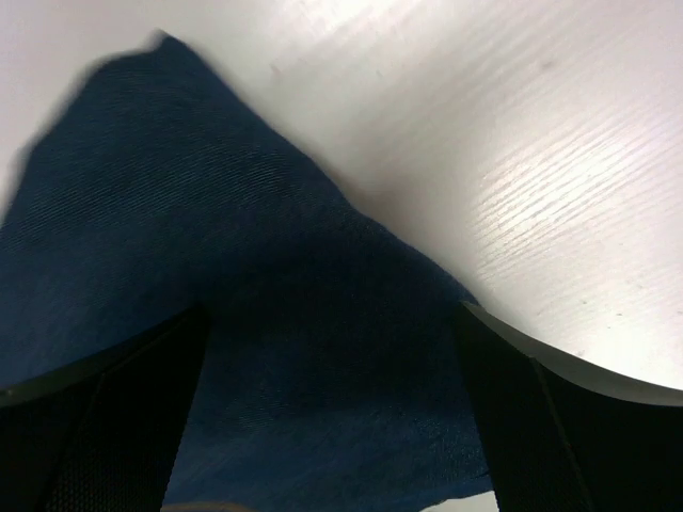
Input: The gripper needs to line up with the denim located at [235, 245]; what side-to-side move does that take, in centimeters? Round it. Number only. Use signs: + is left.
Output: +3
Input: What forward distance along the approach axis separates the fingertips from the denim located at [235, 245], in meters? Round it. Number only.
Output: 0.02
